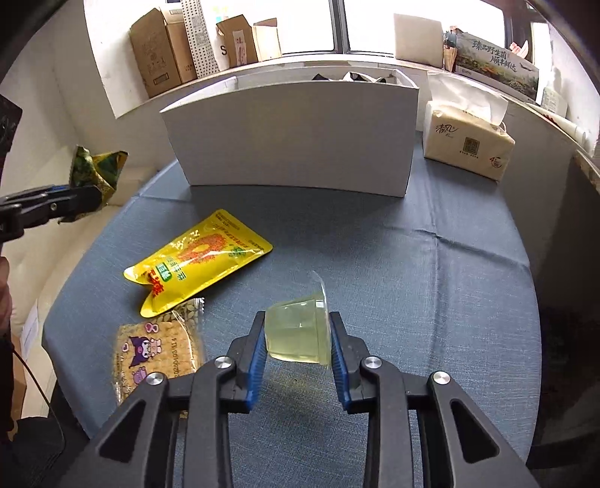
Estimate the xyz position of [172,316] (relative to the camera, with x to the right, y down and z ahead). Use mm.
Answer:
(-90, 41, 149)

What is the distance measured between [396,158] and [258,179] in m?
0.157

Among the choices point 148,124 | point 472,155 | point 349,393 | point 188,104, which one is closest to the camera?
point 349,393

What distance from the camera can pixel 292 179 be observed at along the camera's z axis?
25.0 centimetres

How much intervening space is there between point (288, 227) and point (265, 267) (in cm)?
4.8

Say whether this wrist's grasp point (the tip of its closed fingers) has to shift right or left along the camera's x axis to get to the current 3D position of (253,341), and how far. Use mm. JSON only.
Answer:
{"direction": "left", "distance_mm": 19}

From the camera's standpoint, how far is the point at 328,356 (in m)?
0.096

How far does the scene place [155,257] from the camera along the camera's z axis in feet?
0.637

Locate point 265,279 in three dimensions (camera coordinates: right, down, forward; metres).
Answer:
(-0.024, 0.016, 0.184)

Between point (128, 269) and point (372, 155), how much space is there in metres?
0.259

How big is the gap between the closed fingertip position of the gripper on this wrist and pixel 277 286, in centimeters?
5.4

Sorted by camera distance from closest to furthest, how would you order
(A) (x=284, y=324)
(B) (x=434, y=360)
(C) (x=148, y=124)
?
(A) (x=284, y=324) < (B) (x=434, y=360) < (C) (x=148, y=124)

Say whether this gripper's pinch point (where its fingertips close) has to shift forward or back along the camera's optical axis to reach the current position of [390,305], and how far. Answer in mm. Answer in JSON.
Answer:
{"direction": "forward", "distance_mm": 26}

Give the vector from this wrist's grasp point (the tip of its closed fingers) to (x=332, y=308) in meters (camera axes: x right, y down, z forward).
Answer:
(0.025, -0.002, 0.032)

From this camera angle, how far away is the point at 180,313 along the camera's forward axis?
0.502ft

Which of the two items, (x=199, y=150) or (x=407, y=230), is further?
(x=199, y=150)

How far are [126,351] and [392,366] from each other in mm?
181

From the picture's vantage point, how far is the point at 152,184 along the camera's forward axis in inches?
13.01

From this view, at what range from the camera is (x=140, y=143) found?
24.99 inches

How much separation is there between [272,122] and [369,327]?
0.202m

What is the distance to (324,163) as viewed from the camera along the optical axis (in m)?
0.221

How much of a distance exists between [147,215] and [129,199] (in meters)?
0.100

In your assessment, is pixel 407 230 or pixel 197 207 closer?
pixel 407 230

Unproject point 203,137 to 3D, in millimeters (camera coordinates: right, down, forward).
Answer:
(-108, -143, 228)

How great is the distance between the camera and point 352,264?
0.597 ft

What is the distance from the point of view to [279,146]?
0.716ft

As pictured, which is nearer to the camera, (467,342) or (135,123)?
(467,342)
